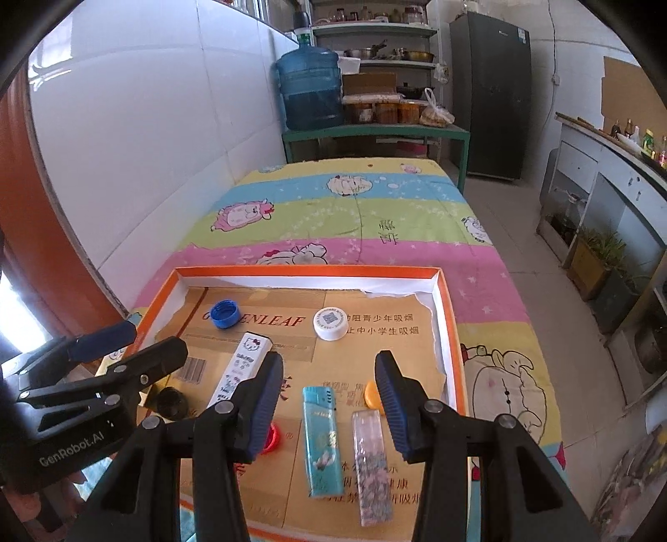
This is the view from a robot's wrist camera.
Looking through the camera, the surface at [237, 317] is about 24.2 cm away.
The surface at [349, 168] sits 52.8 cm from the camera.
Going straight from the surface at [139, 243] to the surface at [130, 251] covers 2.1 cm.
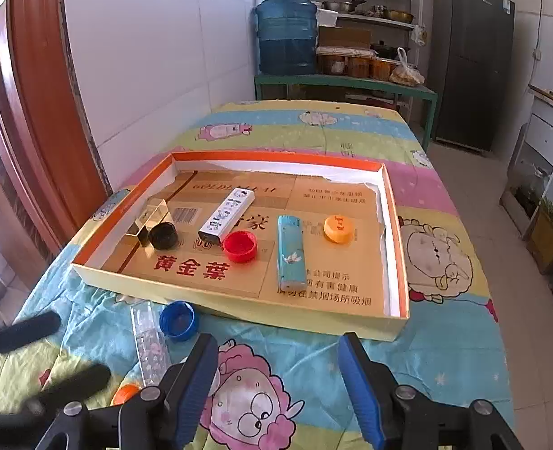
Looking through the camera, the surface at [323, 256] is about 24.9 cm away.
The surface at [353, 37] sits 104.5 cm from the camera.
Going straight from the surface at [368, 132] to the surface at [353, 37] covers 89.6 cm.
